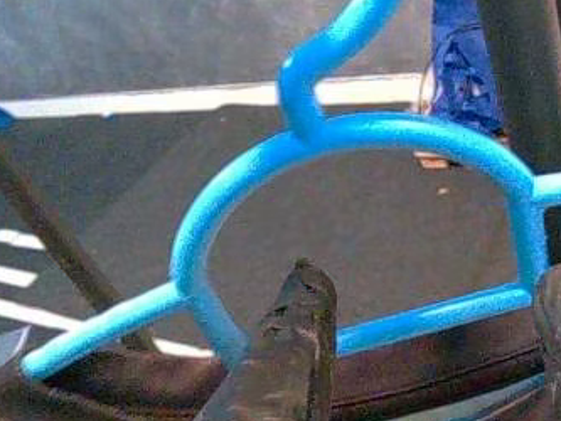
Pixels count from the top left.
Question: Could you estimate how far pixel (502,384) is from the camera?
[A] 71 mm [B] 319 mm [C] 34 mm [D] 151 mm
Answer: D

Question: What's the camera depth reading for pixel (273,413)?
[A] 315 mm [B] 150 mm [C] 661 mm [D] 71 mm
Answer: D

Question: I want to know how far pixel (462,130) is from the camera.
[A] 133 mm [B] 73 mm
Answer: A

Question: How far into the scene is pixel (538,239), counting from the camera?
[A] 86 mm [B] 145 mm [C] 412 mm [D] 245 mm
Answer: B

